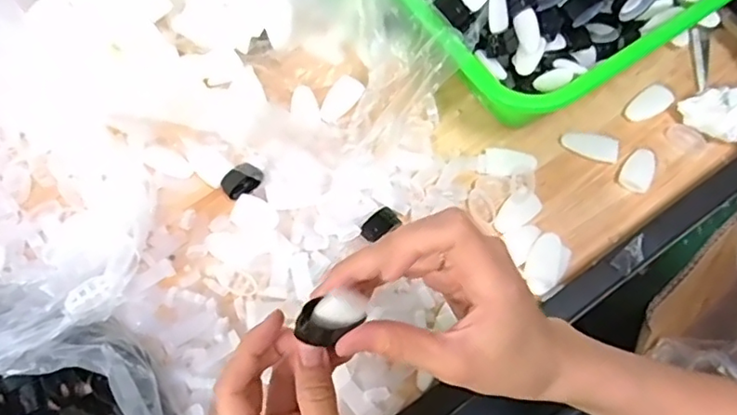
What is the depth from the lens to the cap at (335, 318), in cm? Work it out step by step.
Edges: (299, 340), (359, 293)
Actual size across the view ~ 3.7 cm
Size in the image = sqrt((359 - 299)**2 + (340 - 293)**2) = 76 px
Focal length ~ 580 px
Depth = focal length * actual size / size in the image = 580 * 3.7 / 76 = 28.2 cm
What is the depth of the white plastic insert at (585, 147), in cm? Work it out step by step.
Edges: (559, 140), (618, 151)
Actual size across the view ~ 5.0 cm
Size in the image = sqrt((618 - 559)**2 + (151 - 140)**2) = 60 px
Depth = focal length * actual size / size in the image = 580 * 5.0 / 60 = 48.3 cm
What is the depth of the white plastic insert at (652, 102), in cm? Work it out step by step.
Edges: (627, 119), (669, 89)
Actual size across the view ~ 4.5 cm
Size in the image = sqrt((669 - 627)**2 + (119 - 89)**2) = 52 px
Depth = focal length * actual size / size in the image = 580 * 4.5 / 52 = 50.2 cm
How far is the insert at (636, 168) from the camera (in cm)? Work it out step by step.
Edges: (649, 149), (628, 190)
Actual size across the view ~ 3.8 cm
Size in the image = sqrt((649 - 628)**2 + (190 - 149)**2) = 46 px
Depth = focal length * actual size / size in the image = 580 * 3.8 / 46 = 47.9 cm
